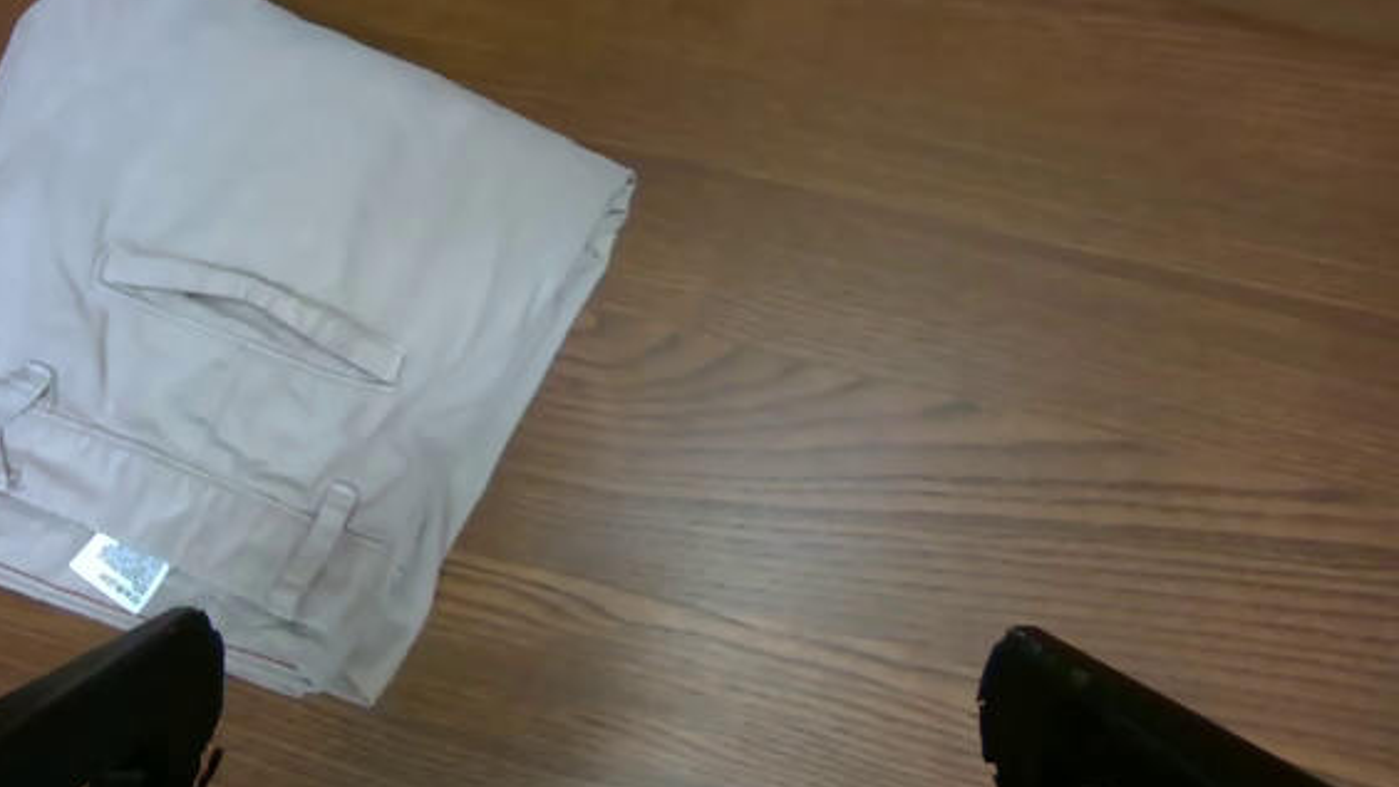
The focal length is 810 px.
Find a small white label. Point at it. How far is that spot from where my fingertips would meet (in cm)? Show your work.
Where the fingertips would meet: pixel (599, 655), depth ≈ 9.5 cm
Small white label: pixel (127, 574), depth ≈ 32.3 cm
Forward = object depth - fingertip depth = 32.3 - 9.5 = 22.8 cm
Right of the fingertips ≈ -19.3 cm
Down from the fingertips ≈ 4.9 cm
Straight-line distance = sqrt(forward^2 + right^2 + down^2) = sqrt(22.8^2 + (-19.3)^2 + 4.9^2) = 30.3 cm
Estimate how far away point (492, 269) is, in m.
0.331
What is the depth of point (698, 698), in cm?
34.7
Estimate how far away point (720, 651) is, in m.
0.352
